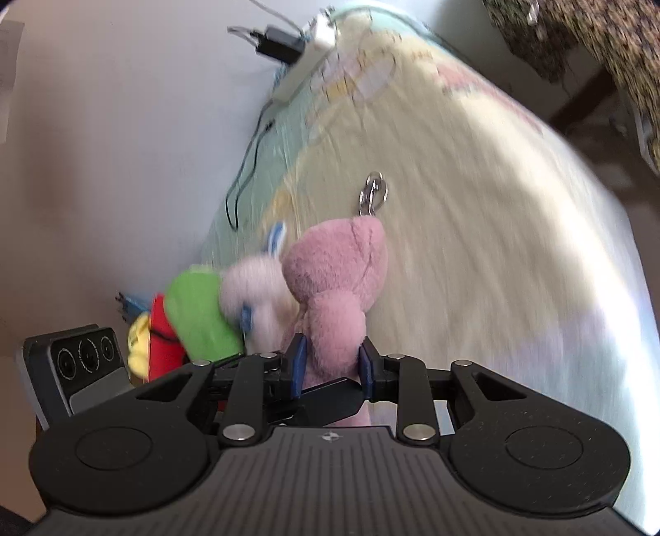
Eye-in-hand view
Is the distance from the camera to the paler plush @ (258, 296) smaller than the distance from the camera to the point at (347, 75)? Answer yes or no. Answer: yes
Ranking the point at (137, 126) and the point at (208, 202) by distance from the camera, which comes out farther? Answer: point at (208, 202)
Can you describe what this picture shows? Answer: Several colourful plush toys sit on a pale printed cloth beside a wall, with a power strip and cables behind them and a black gripper in the foreground.
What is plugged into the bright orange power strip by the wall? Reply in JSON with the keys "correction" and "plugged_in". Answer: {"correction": "The power strip is white, not bright orange.", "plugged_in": "a black plug or adapter"}
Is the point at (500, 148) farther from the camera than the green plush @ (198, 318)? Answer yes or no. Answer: no
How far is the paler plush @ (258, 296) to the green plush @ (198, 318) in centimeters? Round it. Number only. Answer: 7
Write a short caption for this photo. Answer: A black gripper reaches for a plush toy in a row of soft toys on a pastel cloth.
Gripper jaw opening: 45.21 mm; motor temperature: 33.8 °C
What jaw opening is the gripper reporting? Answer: 45.21 mm
